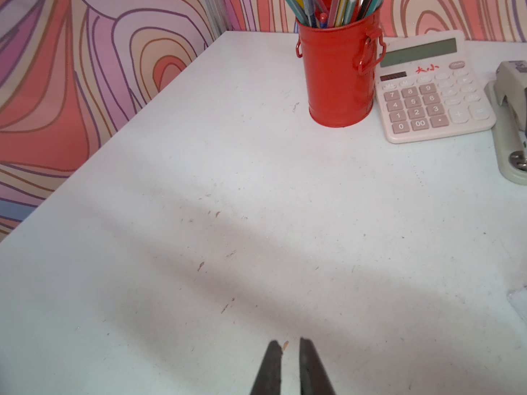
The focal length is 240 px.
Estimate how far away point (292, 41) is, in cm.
49.4
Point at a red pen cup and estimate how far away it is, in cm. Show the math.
Location: (338, 51)
Edges: (337, 28), (356, 122)
Apparent size = √((356 - 337)² + (122 - 28)²) = 96 px
Physical size ≈ 11.0 cm
Depth = focal length × physical size / apparent size = 240 × 11.0 / 96 = 27.5 cm
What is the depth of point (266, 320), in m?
0.22
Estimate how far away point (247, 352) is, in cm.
21.3
